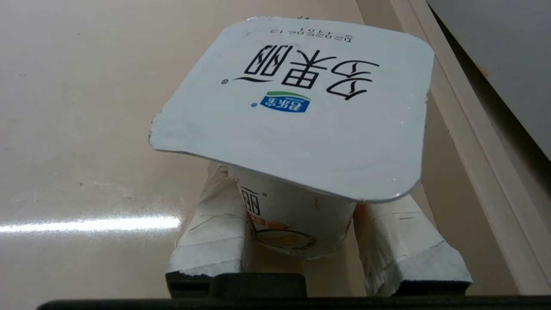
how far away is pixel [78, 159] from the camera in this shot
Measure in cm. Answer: 11.8 centimeters
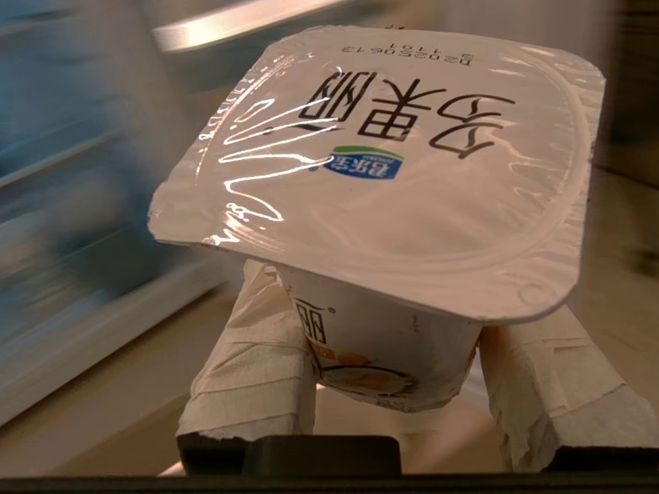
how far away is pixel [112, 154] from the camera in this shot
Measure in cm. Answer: 51.1 centimeters
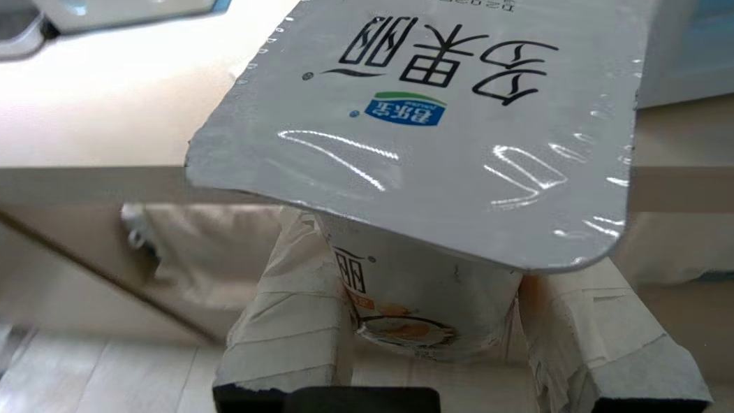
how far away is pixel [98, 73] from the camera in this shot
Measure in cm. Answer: 65.8 centimeters
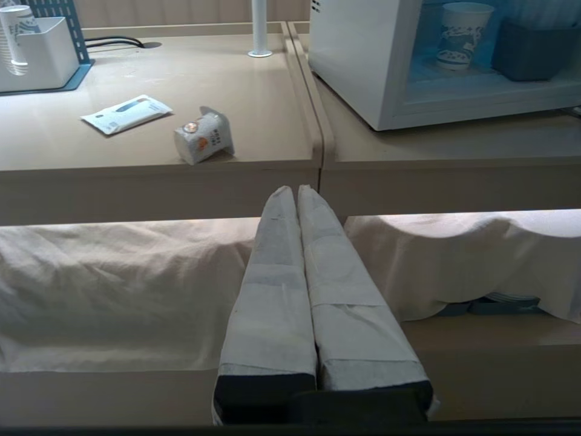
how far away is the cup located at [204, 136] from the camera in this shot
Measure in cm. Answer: 50.4 centimeters
